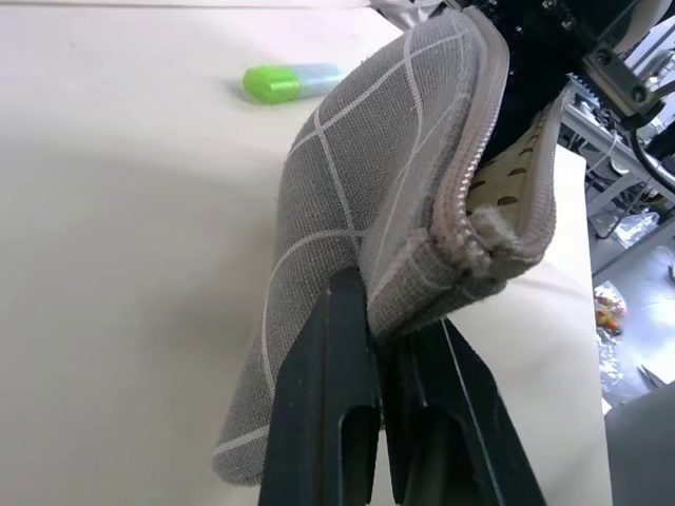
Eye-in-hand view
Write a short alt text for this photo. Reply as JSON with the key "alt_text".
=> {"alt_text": "Dark gripper jaws hold an open grey checked zip pouch above a white table, with a small green-ended object lying behind it."}
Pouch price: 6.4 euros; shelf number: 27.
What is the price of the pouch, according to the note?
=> 6.4 euros
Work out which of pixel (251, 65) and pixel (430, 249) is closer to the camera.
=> Pixel (430, 249) is closer.
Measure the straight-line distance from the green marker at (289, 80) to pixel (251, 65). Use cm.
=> About 5.7 cm apart.
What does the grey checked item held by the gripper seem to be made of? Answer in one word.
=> Fabric
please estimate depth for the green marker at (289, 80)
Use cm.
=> Estimated at 31.7 cm.
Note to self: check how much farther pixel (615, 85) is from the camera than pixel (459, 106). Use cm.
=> Estimated 5.9 cm.
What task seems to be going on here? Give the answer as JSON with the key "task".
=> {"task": "holding a zip pouch open, perhaps to put something in or take something out"}
